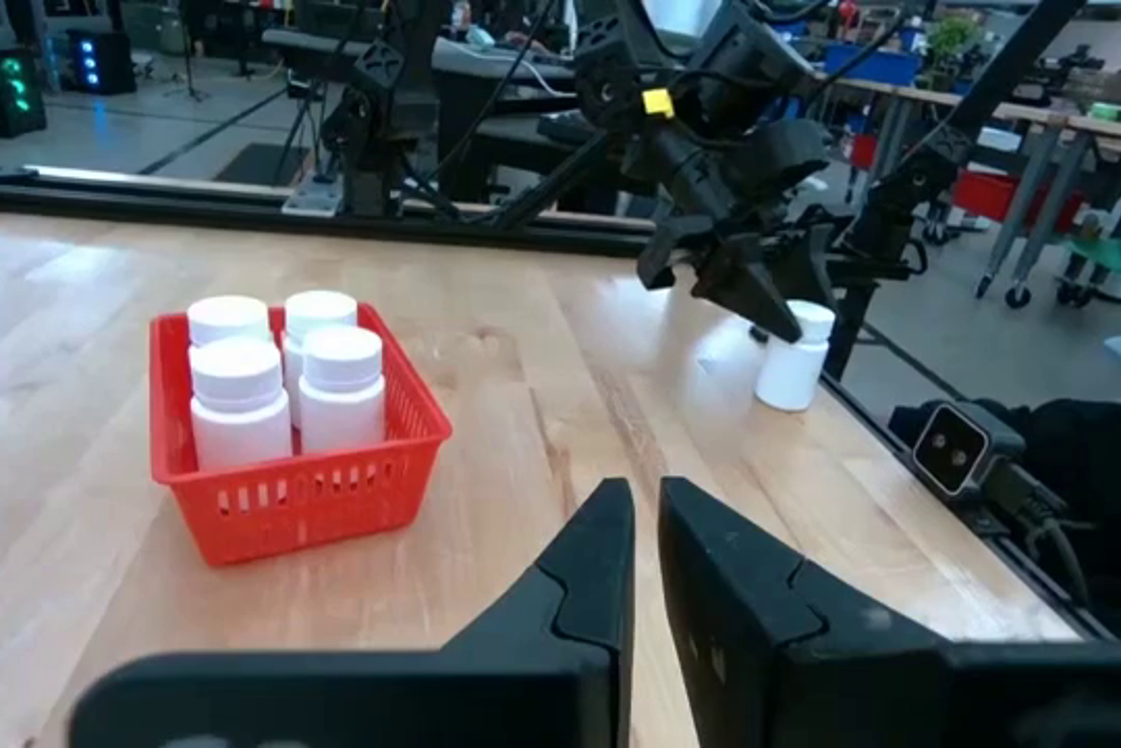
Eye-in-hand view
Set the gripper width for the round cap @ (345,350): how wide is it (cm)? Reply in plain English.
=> The width of the round cap @ (345,350) is 3 centimetres.
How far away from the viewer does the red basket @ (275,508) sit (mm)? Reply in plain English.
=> From where the picture was taken, the red basket @ (275,508) is about 272 millimetres away.
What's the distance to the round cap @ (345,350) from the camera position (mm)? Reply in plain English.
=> Relative to the camera, the round cap @ (345,350) sits at a depth of 308 millimetres.
